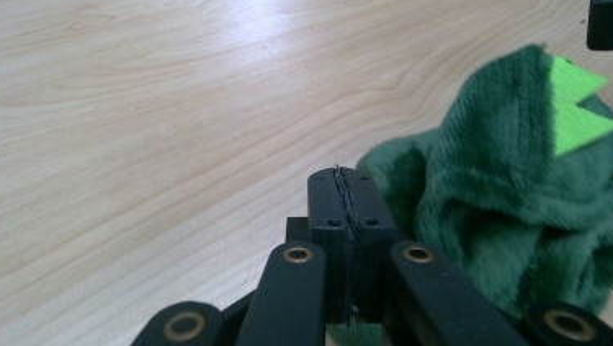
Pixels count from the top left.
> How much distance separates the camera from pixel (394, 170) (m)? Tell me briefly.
That's 0.152 metres.
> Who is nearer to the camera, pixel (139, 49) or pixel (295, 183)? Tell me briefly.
Pixel (295, 183) is in front.
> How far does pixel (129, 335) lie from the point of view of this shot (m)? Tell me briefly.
The depth is 0.150 metres.
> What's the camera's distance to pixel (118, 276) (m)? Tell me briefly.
Pixel (118, 276) sits about 0.162 metres away.
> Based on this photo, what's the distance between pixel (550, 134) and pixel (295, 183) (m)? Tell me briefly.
0.122 metres
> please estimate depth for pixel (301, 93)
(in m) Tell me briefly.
Pixel (301, 93) sits about 0.241 metres away.
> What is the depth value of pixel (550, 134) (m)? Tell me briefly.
Pixel (550, 134) sits about 0.127 metres away.
